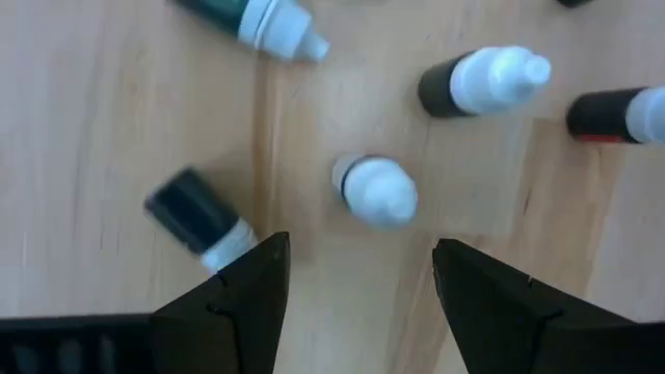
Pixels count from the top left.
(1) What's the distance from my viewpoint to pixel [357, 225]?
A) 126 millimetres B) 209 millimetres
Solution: A)
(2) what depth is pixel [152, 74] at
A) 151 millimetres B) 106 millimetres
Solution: B)
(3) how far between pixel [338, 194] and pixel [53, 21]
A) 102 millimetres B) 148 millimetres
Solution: A)
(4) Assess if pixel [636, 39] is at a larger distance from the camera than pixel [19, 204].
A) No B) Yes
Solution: B)
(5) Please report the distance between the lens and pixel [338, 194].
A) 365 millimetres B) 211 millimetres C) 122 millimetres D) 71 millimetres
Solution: C)
